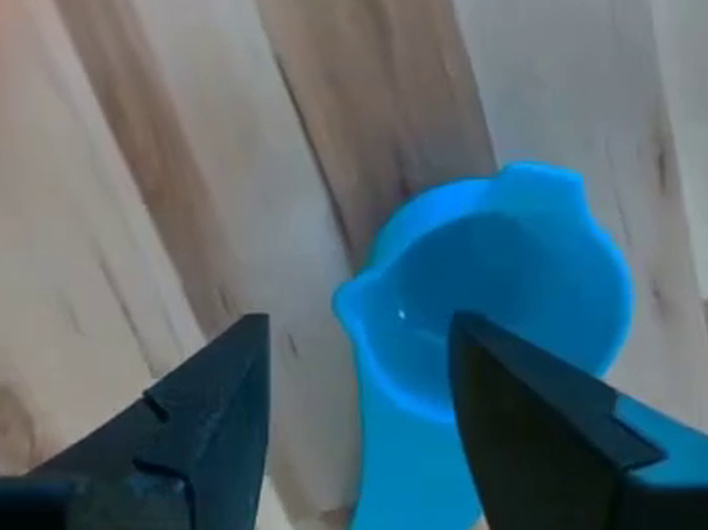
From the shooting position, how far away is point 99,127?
0.155 metres

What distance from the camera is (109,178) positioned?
160 mm

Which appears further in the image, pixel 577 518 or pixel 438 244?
pixel 438 244

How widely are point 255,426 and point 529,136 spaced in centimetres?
11.1

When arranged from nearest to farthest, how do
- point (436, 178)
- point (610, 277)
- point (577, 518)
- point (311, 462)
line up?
point (577, 518) → point (610, 277) → point (436, 178) → point (311, 462)

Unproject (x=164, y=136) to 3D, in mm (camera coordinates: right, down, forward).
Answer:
(-47, -32, 158)

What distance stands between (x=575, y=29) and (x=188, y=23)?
0.092m

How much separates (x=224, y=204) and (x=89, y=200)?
3.5cm

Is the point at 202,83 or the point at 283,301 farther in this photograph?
the point at 283,301

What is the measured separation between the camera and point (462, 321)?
0.104 meters

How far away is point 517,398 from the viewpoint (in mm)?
81

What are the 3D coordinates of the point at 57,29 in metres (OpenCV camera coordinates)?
(-0.070, -0.056, 0.146)

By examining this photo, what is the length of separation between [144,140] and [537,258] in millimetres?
99

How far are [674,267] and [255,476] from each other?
0.139 metres

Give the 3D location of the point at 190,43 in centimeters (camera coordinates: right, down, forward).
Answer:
(-3.9, -5.3, 15.0)

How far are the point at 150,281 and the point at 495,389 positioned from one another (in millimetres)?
111

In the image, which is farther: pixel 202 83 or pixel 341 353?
pixel 341 353

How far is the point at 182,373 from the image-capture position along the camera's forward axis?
80 millimetres

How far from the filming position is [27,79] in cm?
15.0

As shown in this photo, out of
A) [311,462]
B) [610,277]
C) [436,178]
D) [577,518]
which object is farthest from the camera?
[311,462]

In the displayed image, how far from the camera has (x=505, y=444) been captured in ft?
0.281

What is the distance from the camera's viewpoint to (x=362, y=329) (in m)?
0.149

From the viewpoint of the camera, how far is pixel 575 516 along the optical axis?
0.070 meters
